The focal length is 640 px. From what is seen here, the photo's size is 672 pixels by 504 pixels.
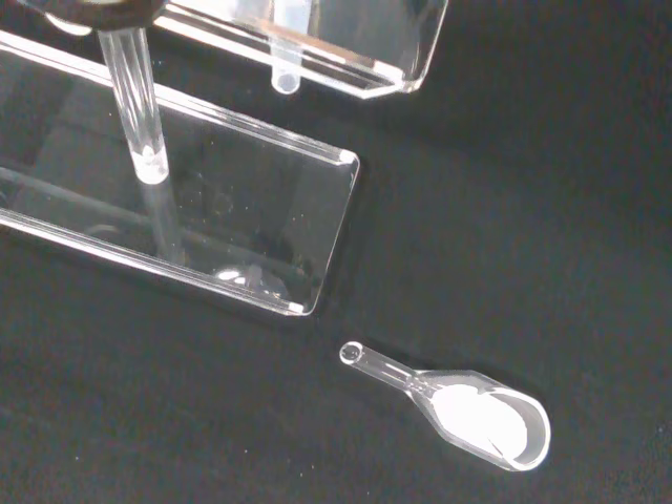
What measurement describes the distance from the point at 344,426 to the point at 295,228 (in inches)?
4.04

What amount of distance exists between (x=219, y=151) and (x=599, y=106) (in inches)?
9.09

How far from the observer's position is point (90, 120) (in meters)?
0.333

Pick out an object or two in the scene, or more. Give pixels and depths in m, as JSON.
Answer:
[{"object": "post", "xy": [137, 105], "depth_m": 0.261}]

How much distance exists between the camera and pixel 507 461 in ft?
1.012

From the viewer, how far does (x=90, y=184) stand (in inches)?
12.66

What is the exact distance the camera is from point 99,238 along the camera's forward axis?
1.027 feet

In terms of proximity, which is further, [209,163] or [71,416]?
[209,163]

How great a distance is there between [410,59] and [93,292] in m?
0.211

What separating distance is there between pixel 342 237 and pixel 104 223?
119 millimetres

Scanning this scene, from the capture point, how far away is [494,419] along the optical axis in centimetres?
31.2

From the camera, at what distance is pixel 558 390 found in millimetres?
327

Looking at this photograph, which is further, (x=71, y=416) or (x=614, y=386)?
(x=614, y=386)

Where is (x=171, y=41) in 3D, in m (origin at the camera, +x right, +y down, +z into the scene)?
(-0.093, -0.118, 0.359)

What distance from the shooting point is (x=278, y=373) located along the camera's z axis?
1.005 ft

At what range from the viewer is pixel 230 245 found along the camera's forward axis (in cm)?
32.3

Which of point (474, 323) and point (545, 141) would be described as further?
point (545, 141)

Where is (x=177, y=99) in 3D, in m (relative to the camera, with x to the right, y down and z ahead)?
(-0.087, -0.083, 0.347)
